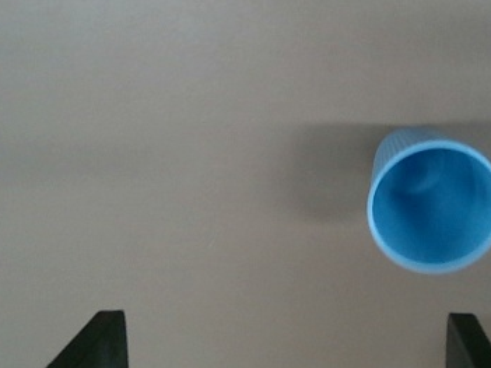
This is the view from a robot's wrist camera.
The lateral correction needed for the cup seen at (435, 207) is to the right.
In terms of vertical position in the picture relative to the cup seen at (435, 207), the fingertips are further down.
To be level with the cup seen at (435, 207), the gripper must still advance 23.5 cm.
